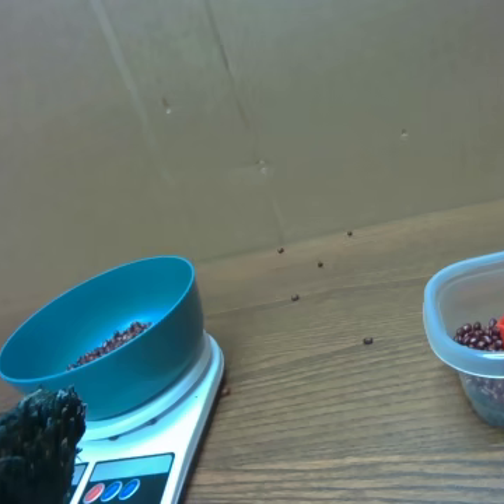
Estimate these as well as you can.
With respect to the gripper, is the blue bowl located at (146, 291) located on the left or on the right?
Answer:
left
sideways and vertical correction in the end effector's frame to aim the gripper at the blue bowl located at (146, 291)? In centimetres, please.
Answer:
left: 16.2 centimetres, down: 15.6 centimetres
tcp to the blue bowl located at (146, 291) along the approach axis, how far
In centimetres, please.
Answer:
32.3 centimetres
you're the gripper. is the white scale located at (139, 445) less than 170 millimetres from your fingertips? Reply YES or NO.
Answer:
NO
